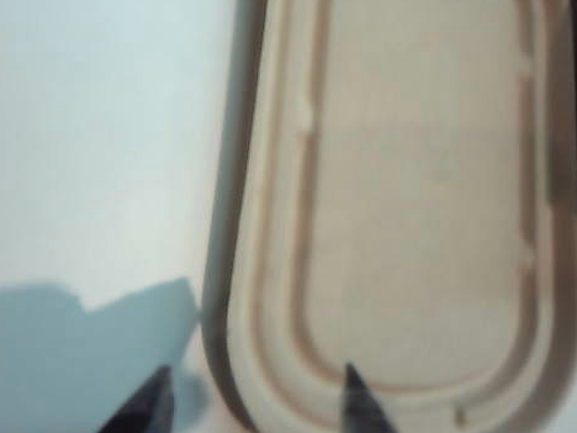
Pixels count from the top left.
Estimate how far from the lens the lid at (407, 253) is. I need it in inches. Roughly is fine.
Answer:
7 inches.
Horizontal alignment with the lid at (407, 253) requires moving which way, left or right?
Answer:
Right.
